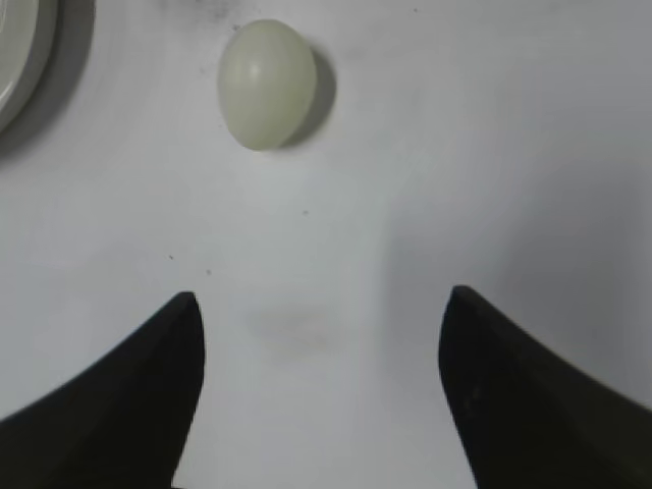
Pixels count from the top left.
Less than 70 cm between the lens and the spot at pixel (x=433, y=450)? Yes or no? Yes
